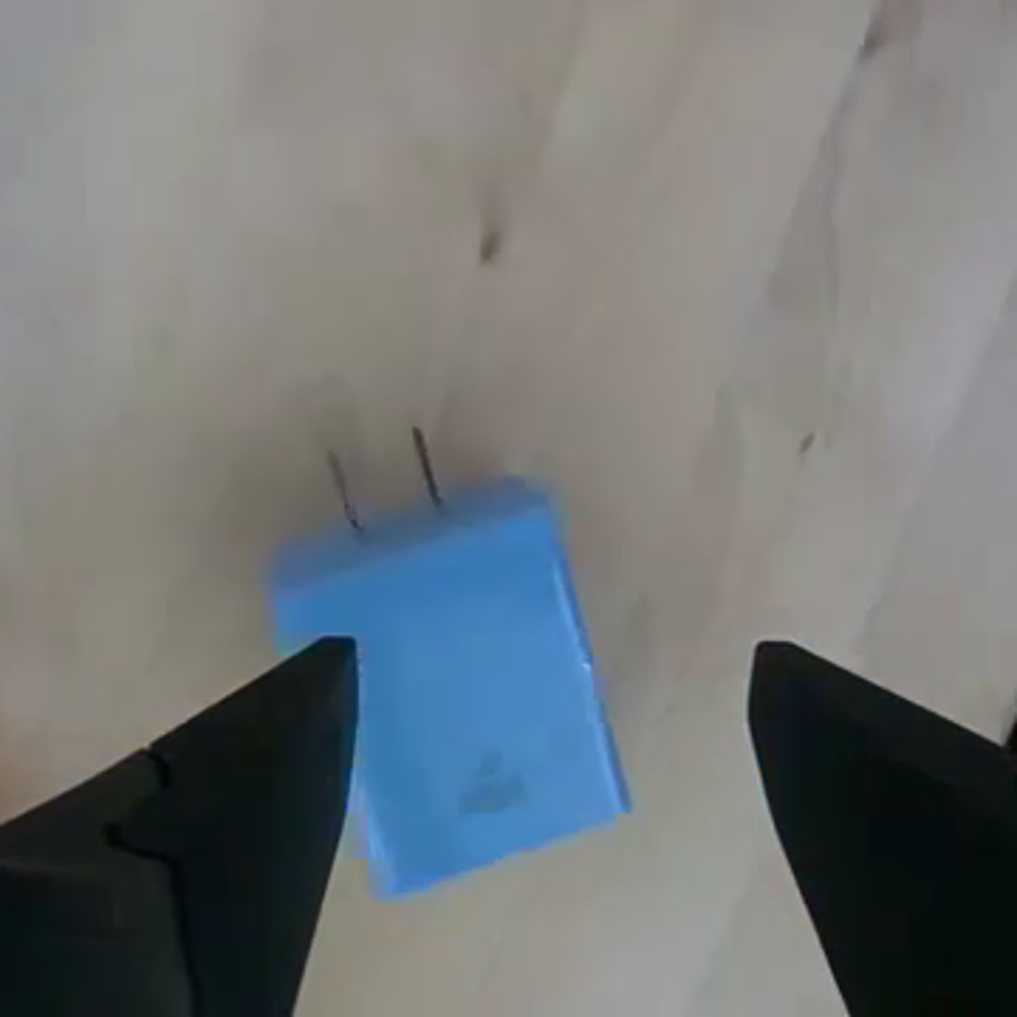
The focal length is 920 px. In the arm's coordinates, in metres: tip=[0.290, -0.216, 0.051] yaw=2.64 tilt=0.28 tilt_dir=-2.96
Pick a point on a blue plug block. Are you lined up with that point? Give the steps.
Blue plug block: pixel (459, 693)
Where the gripper would land: (484, 604)
Error right in the image ~ -0.005 m
Error up in the image ~ -0.014 m
Image right, in the arm's axes = (cos(yaw), sin(yaw)) = (cos(2.64), sin(2.64)) = (-0.877, 0.481)
Image up, in the arm's axes = (-sin(yaw), cos(yaw)) = (-0.481, -0.877)
Move = error right * image right + error up * image up = -0.005 * (-0.877, 0.481) + (-0.014) * (-0.481, -0.877) = (0.011, 0.010) m
New position = tip + move = (0.290, -0.216) + (0.011, 0.010) = (0.301, -0.206) m
Distance to move = sqrt(0.011**2 + 0.010**2) = 0.015 m
Lined up (within 0.02 m)? 0.015 < 0.02, so yes
